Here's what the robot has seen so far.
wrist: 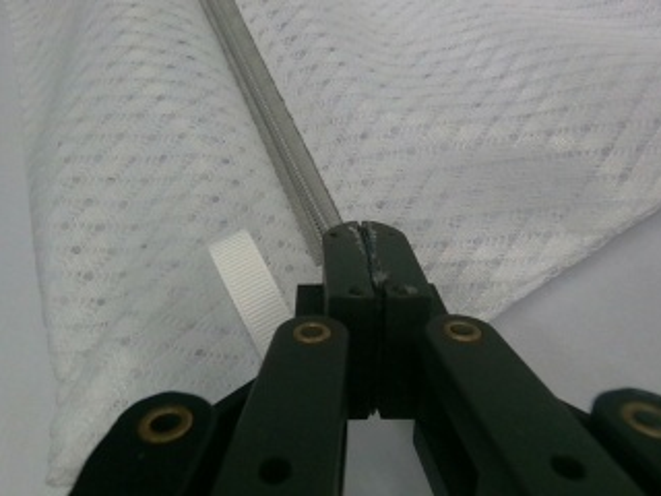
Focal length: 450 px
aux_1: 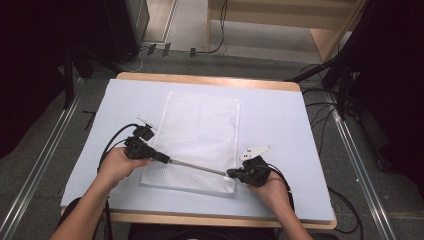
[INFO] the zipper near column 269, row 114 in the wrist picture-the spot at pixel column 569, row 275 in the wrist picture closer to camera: the spot at pixel column 569, row 275 in the wrist picture
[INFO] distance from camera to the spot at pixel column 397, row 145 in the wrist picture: 12 centimeters
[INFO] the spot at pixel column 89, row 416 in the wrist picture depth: 9 centimeters
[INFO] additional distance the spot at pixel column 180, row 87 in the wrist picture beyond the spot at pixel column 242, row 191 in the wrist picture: 2 centimeters
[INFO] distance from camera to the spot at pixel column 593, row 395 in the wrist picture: 9 centimeters
